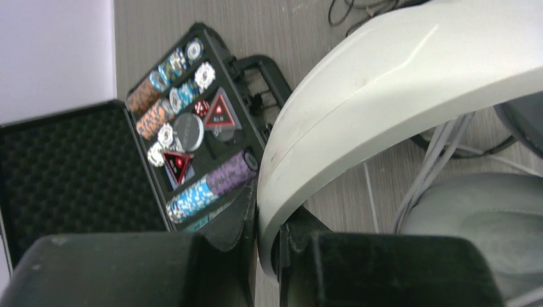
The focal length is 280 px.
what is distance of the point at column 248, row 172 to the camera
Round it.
37 centimeters
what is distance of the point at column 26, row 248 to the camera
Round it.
39 centimeters
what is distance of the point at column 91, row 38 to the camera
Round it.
60 centimeters
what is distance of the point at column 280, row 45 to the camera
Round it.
42 centimeters
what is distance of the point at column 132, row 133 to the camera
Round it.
49 centimeters
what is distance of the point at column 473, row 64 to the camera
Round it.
7 centimeters
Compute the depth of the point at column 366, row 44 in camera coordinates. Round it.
9 centimeters
